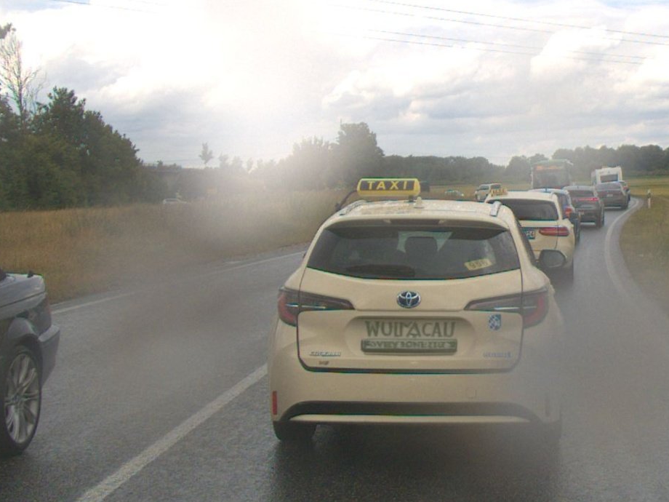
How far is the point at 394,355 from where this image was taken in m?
6.21

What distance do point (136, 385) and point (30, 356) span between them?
253 cm

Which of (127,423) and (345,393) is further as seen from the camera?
(127,423)

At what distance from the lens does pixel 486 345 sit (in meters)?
6.16

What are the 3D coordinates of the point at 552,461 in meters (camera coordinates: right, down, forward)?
(1.20, 1.11, 6.43)

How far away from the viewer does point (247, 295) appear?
57.0 ft

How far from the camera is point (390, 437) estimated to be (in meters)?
7.03

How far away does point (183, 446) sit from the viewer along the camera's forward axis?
7.30m

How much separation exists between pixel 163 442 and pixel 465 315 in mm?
2195

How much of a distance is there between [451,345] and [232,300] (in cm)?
1066

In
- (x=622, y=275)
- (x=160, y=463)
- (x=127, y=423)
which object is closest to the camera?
(x=160, y=463)

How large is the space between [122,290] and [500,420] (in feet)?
42.9

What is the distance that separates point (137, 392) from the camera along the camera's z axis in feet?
30.1

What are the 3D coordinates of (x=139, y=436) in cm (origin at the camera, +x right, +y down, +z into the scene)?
(-119, 110, 759)

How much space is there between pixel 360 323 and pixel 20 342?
2035mm

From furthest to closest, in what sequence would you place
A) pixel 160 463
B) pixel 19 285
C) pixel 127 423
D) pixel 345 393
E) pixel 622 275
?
1. pixel 622 275
2. pixel 127 423
3. pixel 19 285
4. pixel 160 463
5. pixel 345 393

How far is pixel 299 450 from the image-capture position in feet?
21.3

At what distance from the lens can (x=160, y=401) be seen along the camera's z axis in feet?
29.3

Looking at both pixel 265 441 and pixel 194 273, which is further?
pixel 194 273

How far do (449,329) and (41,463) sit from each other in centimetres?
245

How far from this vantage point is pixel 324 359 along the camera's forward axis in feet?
20.5

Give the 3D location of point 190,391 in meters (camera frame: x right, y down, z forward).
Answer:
(-1.08, 1.01, 9.21)
